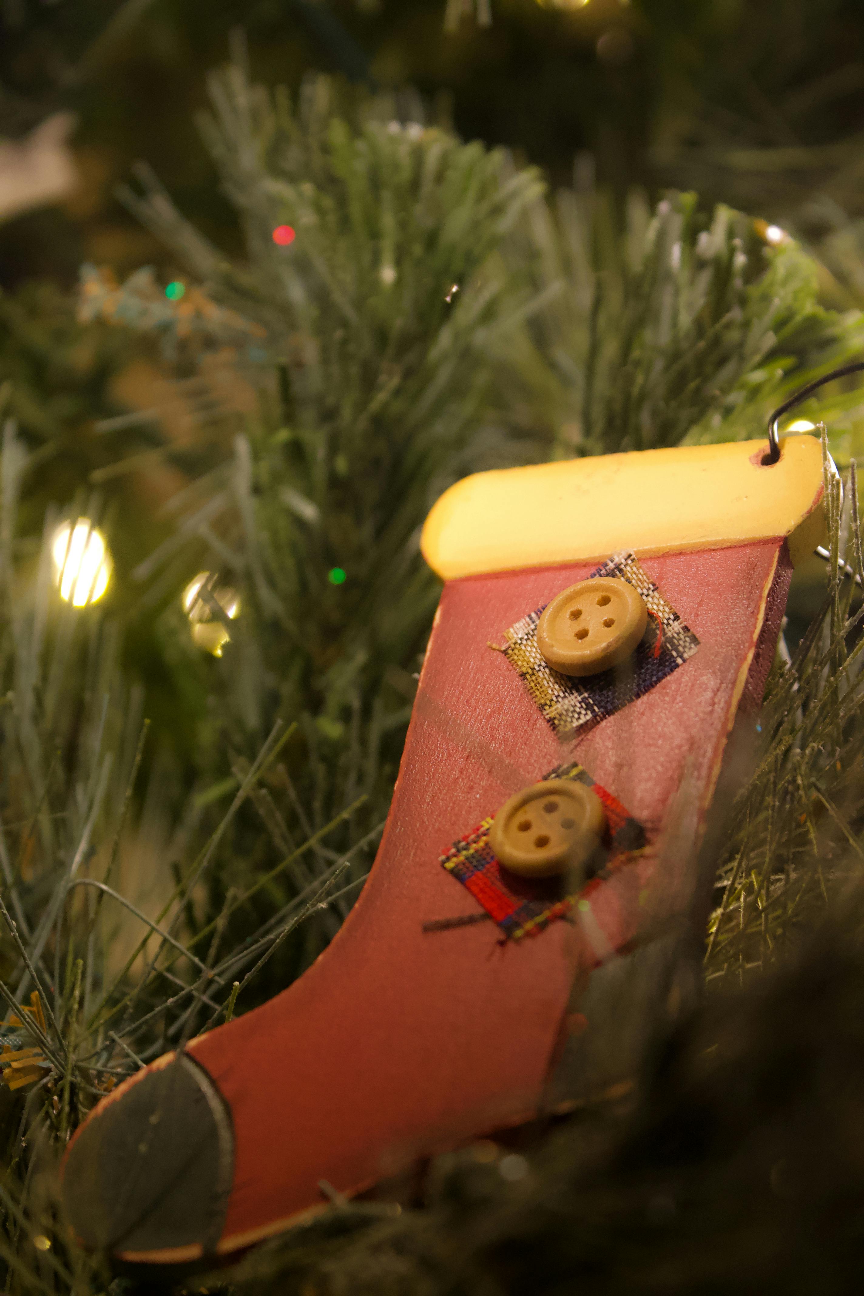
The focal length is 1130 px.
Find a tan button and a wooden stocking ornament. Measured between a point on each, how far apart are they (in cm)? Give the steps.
Tan button: pixel (548, 828), depth ≈ 11.6 cm
Wooden stocking ornament: pixel (439, 897), depth ≈ 12.0 cm
Difference in the image plane ≈ 1.4 cm
Depth difference = 12.0 - 11.6 = 0.4 cm
Total distance = sqrt(difference in the image plane^2 + depth difference^2) = sqrt(1.4^2 + 0.4^2) = 1.5 cm
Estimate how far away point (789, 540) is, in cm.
12.6
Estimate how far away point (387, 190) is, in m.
0.180
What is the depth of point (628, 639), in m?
0.123
